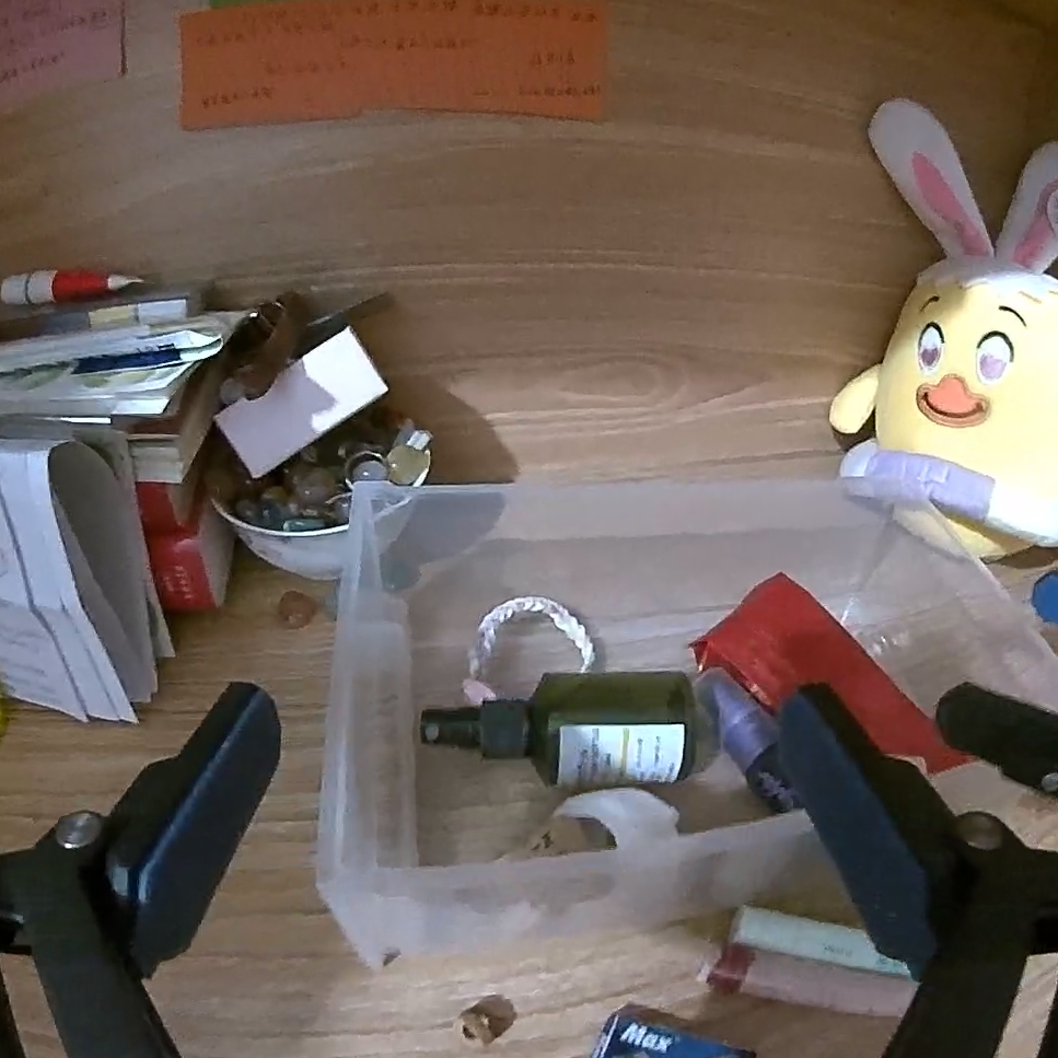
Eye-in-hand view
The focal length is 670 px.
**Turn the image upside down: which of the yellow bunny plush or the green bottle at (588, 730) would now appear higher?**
The green bottle.

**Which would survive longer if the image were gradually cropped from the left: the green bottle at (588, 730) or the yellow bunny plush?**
The yellow bunny plush.

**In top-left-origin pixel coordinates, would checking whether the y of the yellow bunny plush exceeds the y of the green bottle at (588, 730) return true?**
No.

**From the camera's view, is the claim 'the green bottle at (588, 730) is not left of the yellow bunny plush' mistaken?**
Yes.

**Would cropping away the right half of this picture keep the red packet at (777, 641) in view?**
No.

